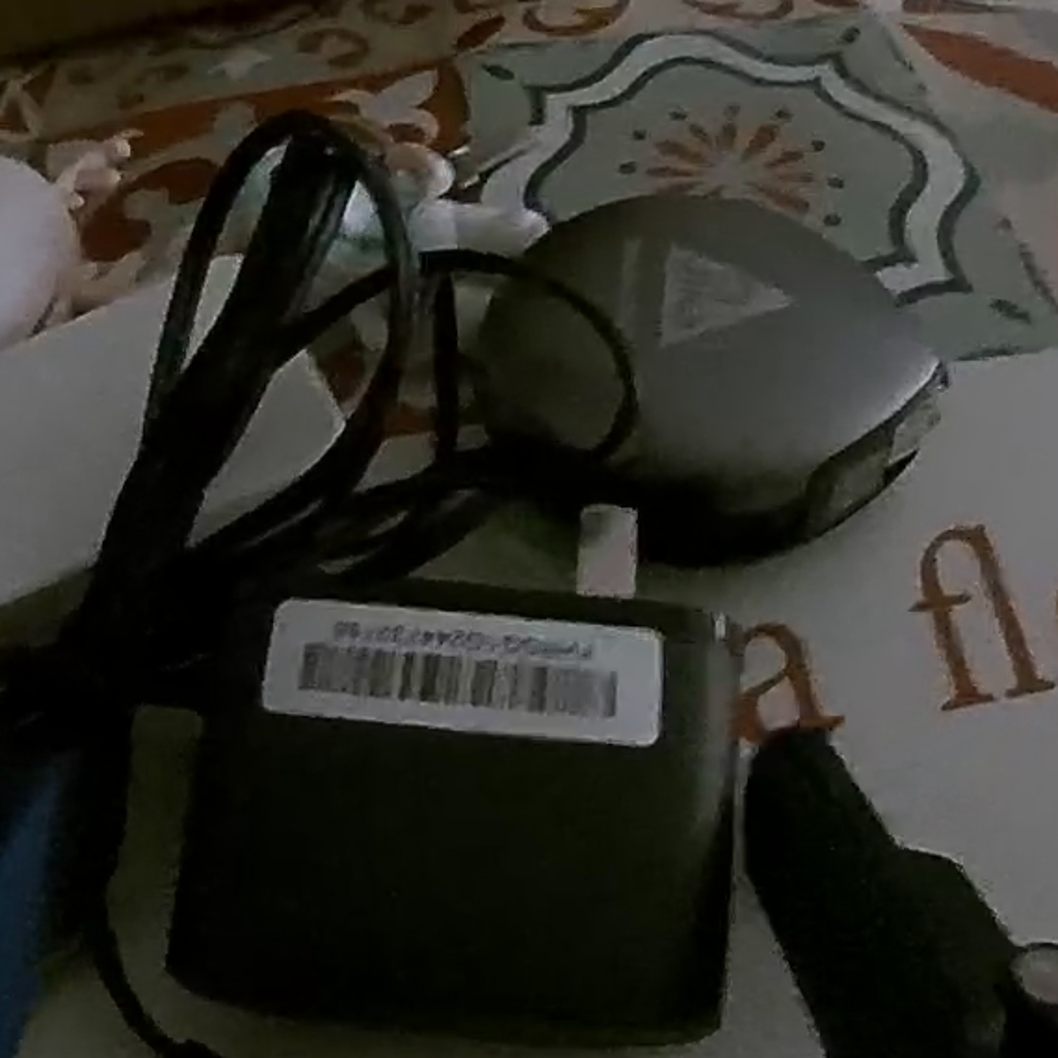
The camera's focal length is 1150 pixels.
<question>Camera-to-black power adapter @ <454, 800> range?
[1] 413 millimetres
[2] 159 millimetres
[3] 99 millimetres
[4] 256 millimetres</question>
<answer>3</answer>
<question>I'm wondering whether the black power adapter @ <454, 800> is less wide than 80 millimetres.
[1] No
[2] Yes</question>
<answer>2</answer>
